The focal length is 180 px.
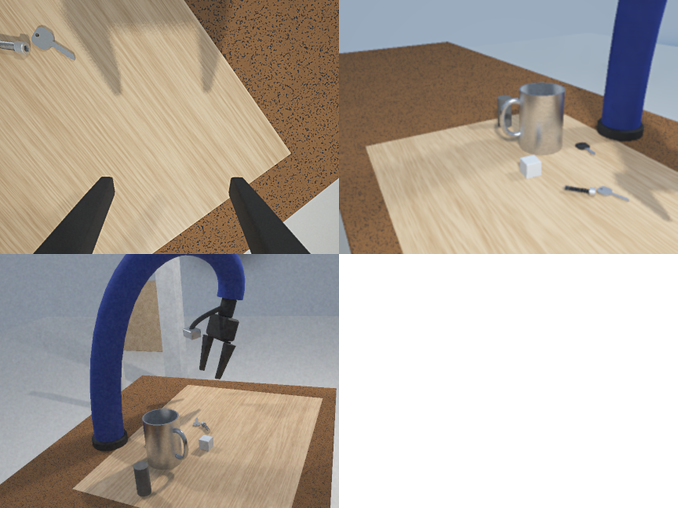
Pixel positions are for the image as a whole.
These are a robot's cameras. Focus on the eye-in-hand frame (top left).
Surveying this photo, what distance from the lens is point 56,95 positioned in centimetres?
19.6

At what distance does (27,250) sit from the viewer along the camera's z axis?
21.0 cm

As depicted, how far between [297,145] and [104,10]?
25.3 centimetres

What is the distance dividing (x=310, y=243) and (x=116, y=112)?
1232 millimetres

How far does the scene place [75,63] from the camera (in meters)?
0.19

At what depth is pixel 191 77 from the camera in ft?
0.65

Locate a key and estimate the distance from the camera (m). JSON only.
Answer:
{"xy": [48, 42], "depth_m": 0.188}

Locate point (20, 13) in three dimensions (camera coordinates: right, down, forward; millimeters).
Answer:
(-152, -117, 188)

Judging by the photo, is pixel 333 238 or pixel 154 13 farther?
pixel 333 238

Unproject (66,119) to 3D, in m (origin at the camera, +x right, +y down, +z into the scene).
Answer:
(-0.111, -0.007, 0.198)

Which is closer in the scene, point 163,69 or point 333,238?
point 163,69

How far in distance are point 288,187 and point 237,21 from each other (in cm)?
19.2

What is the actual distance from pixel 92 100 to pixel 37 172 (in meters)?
0.10

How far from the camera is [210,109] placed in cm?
20.1

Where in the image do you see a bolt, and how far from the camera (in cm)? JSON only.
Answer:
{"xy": [16, 46], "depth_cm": 17.9}

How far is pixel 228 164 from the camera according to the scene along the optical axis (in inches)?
8.12

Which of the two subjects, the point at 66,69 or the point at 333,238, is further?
the point at 333,238

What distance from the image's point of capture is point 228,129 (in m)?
0.20

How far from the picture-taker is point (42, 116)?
198 millimetres
